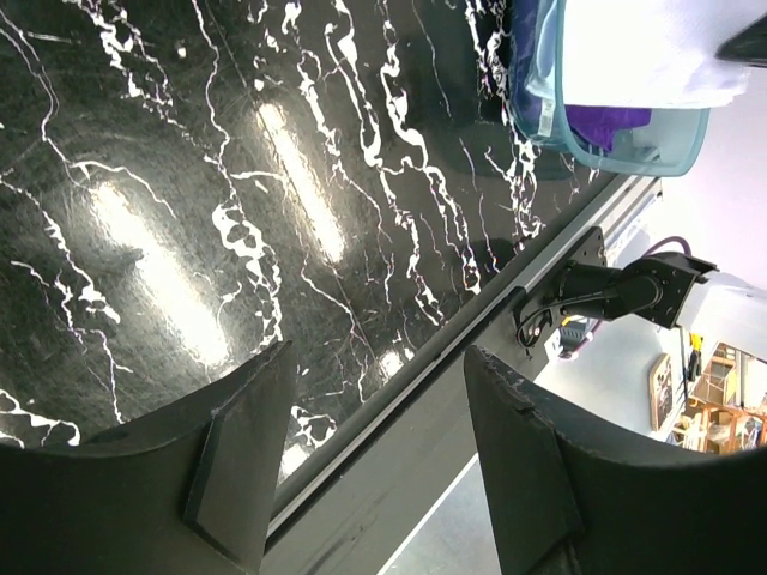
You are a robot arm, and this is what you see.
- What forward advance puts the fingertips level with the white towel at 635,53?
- Approx. 0.366 m.
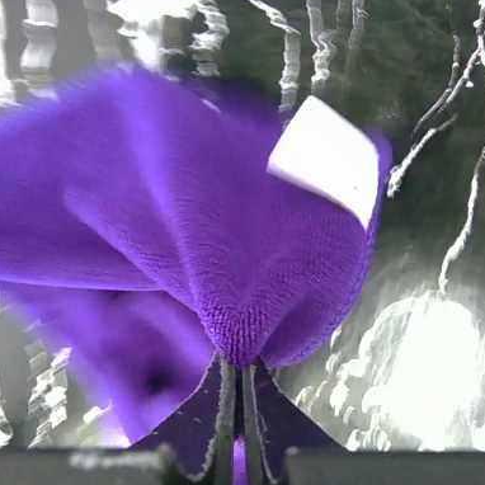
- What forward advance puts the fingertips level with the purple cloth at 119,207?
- Approx. 0.058 m.
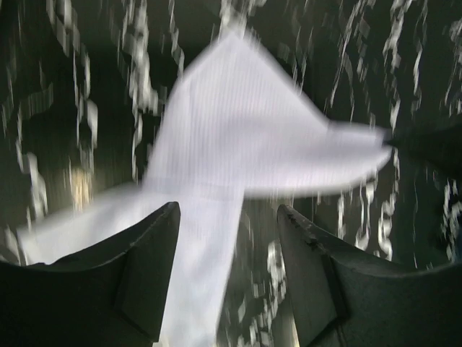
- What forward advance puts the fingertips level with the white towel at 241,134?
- Approx. 0.149 m.
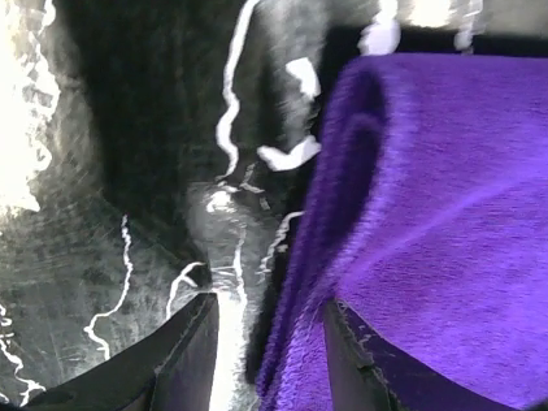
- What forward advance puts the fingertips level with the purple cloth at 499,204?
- Approx. 0.017 m.
